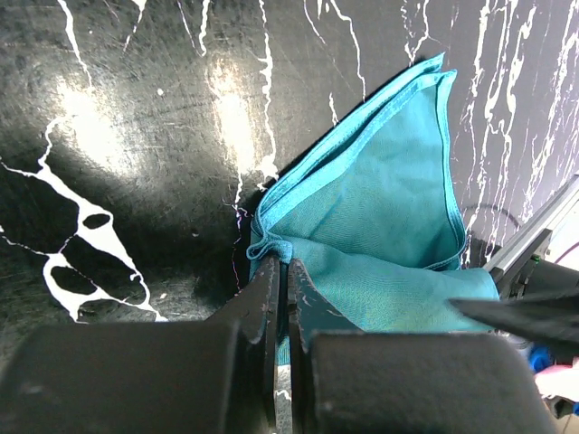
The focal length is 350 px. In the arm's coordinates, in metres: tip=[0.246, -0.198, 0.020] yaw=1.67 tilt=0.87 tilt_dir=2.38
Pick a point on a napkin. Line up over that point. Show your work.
Napkin: pixel (381, 209)
Where the gripper would land: (286, 266)
Offset right in the image ~ 0.081 m
Offset up in the image ~ 0.006 m
Image right, in the arm's axes = (cos(yaw), sin(yaw)) = (cos(1.67), sin(1.67)) = (-0.099, 0.995)
Image up, in the arm's axes = (-sin(yaw), cos(yaw)) = (-0.995, -0.099)
Move = offset right * image right + offset up * image up = 0.081 * (-0.099, 0.995) + 0.006 * (-0.995, -0.099) = (-0.014, 0.080) m
Target = tip + move = (0.246, -0.198) + (-0.014, 0.080) = (0.232, -0.118) m
Distance to move = sqrt((-0.014)**2 + 0.080**2) = 0.081 m
Lined up to begin with (within 0.02 m)? 0.081 >= 0.02, so no
